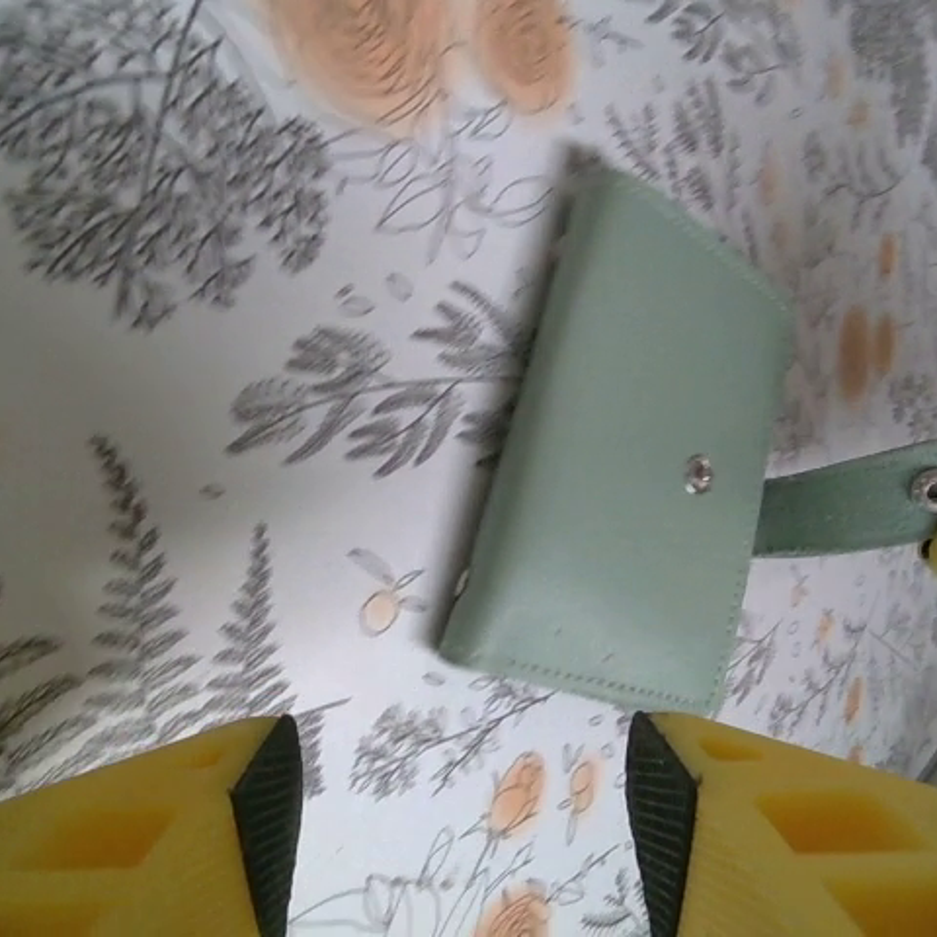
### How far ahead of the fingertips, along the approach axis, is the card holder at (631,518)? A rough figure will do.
3 inches

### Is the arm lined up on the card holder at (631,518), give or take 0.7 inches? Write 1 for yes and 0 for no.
0

